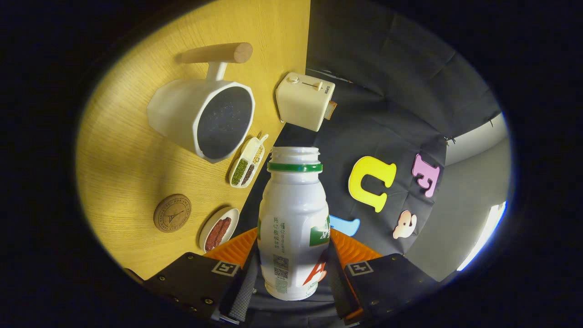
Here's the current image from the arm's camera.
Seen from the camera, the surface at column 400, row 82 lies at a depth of 0.522 m.
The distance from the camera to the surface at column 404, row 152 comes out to 0.704 m.
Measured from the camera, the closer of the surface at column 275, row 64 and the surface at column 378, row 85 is the surface at column 275, row 64.
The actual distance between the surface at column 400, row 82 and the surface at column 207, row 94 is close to 0.926 m.
